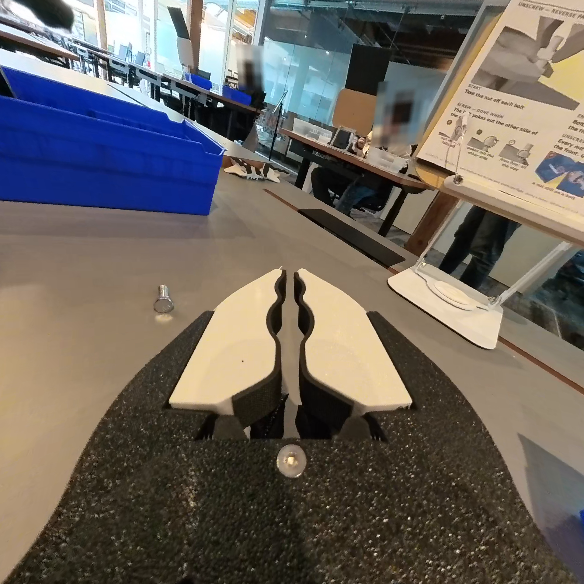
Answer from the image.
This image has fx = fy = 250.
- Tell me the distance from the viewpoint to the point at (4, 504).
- About 10.4 cm.
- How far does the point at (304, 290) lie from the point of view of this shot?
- About 10.6 cm.
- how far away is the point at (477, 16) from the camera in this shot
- About 263.6 cm.
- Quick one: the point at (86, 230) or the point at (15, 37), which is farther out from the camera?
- The point at (15, 37).
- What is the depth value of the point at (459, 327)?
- About 34.9 cm.
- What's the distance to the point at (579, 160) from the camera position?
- About 30.4 cm.
